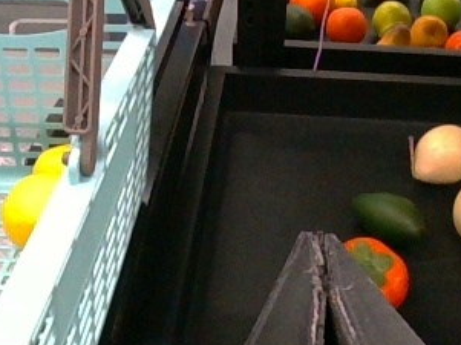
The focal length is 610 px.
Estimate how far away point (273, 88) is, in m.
0.94
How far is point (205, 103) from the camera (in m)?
0.85
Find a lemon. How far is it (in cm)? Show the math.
Location: (20, 210)
Edge pixels: (7, 235), (40, 173)
Span in pixels = √((40 − 7)² + (235 − 173)²) = 70 px
Real span ≈ 5.0 cm
Distance = focal length × real span / span in pixels = 610 × 5.0 / 70 = 43.6 cm
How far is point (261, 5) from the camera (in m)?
0.91
